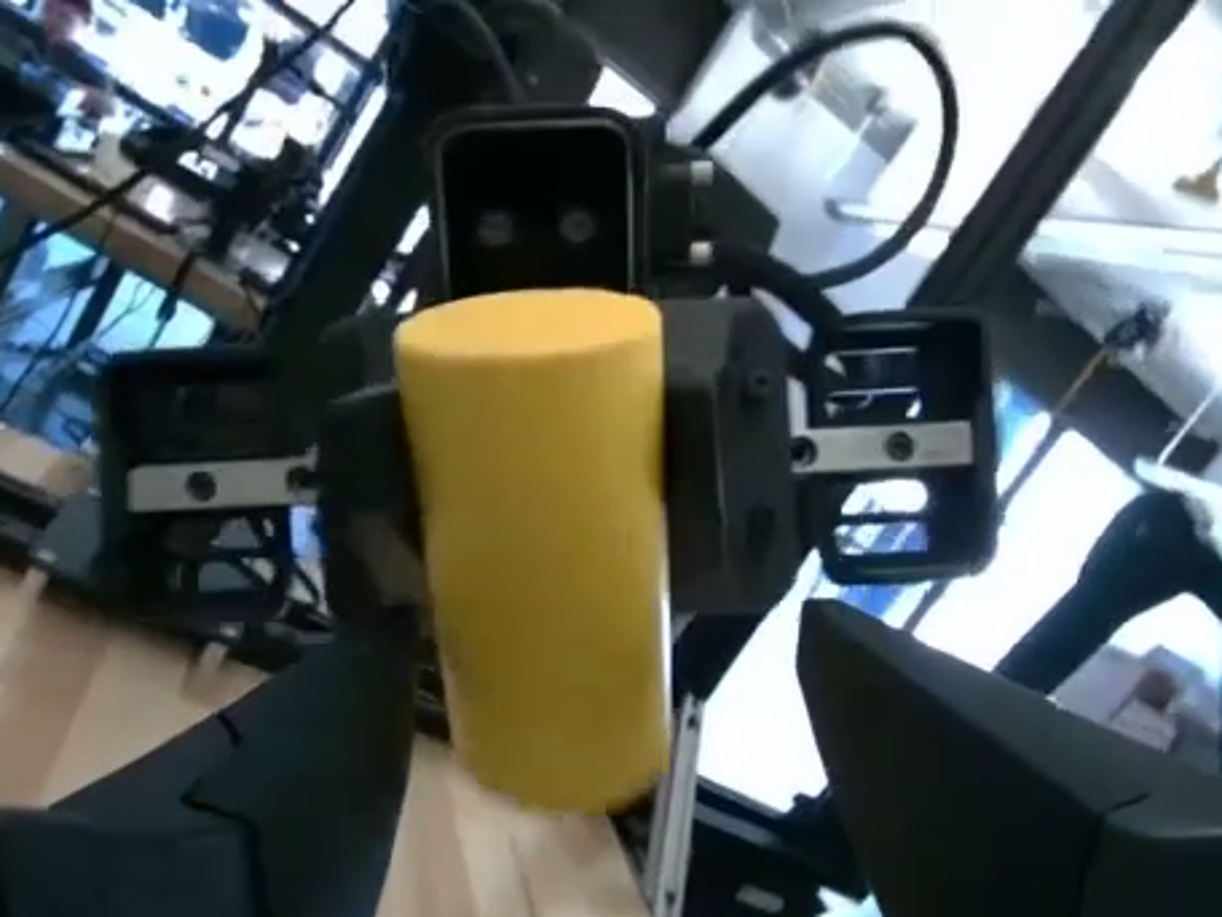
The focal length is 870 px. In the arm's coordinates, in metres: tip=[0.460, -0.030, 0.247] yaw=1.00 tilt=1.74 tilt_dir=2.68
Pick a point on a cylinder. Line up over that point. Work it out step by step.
Cylinder: at (531, 545)
Spot straight below the gripper: (608, 643)
Gap right in the picture ≈ -0.017 m
Gap up in the picture ≈ -0.012 m (as if seen from straight overhead; perspective puts the point's pixel above the landing spot)
Picture right, in the arm's axes = (cos(yaw), sin(yaw)) = (cos(1.00), sin(1.00)) = (0.540, 0.841)
Picture up, in the arm's axes = (-sin(yaw), cos(yaw)) = (-0.841, 0.540)
Move = gap right × picture right + gap up × picture up = -0.017 × (0.540, 0.841) + (-0.012) × (-0.841, 0.540) = (0.001, -0.021) m
Target = tip + move = (0.460, -0.030) + (0.001, -0.021) = (0.461, -0.051) m
Distance to move = √(0.001² + (-0.021)²) = 0.021 m
Lined up before the move (within 0.02 m)? 0.021 ≥ 0.02, so no
